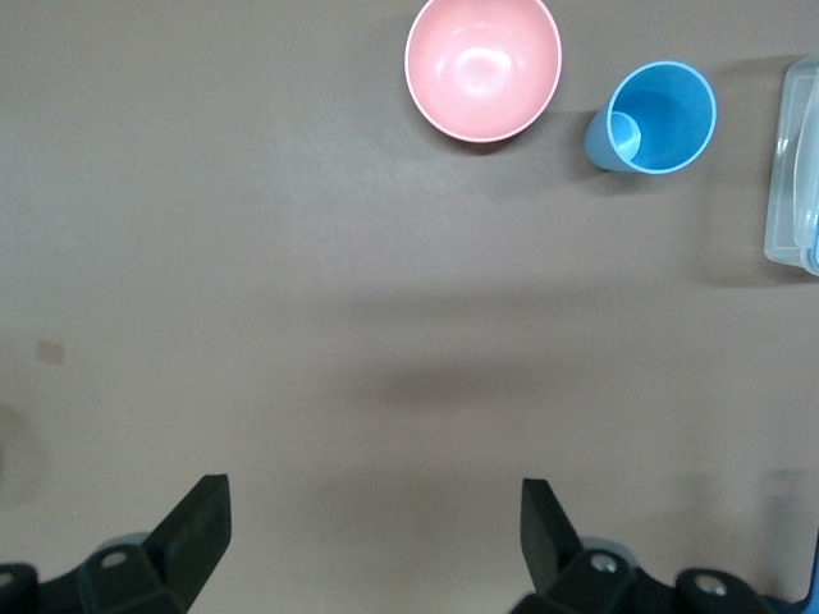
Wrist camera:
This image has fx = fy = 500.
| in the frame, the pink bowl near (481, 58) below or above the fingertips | above |
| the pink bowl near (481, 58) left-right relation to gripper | right |
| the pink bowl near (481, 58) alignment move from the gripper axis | right: 0.078 meters, up: 0.258 meters |
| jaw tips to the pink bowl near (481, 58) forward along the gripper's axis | 0.326 meters |
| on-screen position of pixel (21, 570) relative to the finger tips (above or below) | below |
